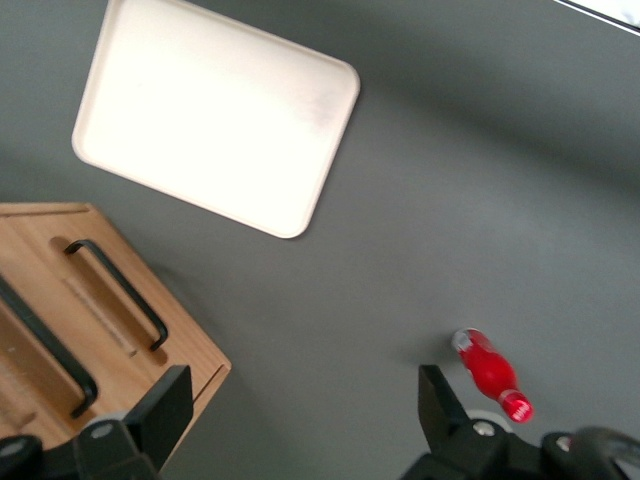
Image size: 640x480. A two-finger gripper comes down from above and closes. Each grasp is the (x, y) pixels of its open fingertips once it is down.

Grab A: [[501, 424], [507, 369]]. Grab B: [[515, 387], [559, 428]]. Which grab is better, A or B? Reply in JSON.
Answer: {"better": "A", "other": "finger_hits_object"}

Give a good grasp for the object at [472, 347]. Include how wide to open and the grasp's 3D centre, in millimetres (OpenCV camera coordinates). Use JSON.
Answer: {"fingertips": [[495, 418], [520, 374]], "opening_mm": 60, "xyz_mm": [210, 179, 438]}

